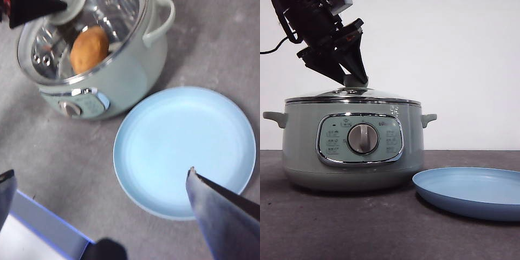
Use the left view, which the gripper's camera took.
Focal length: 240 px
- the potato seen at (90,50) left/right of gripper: Left
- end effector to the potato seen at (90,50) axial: 31.6 centimetres
